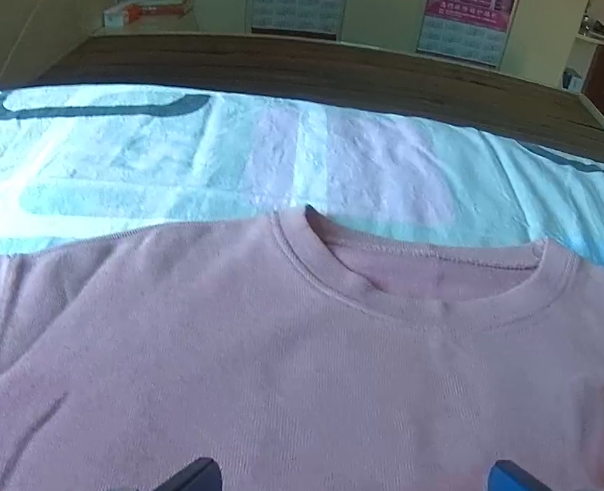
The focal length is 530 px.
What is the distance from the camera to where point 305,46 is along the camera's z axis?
1810 mm

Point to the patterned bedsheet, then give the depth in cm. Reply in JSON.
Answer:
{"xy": [159, 162], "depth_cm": 40.1}

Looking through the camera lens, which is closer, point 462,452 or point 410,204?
point 462,452

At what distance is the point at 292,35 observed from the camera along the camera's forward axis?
2.300 metres

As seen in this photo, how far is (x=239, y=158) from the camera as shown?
410mm

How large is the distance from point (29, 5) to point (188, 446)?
166.5cm

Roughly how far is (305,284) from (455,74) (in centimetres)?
166.9

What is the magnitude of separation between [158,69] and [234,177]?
1.353 meters

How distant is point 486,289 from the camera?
12.05 inches

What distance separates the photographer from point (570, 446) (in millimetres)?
222

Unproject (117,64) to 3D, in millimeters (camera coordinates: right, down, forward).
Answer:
(-619, -623, 1612)

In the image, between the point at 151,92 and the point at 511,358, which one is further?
the point at 151,92

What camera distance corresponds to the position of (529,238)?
36.4 centimetres

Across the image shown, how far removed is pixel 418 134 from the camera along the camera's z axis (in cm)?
47.2

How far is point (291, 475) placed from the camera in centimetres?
20.7

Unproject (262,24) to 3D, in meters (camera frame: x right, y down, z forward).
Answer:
(-0.197, -1.031, 2.275)

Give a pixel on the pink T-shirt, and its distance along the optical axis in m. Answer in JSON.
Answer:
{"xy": [300, 373], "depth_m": 0.250}

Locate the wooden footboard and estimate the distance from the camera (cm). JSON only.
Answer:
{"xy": [342, 71], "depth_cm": 162.4}

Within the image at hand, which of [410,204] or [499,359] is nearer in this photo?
[499,359]

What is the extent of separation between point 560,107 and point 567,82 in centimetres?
119.0
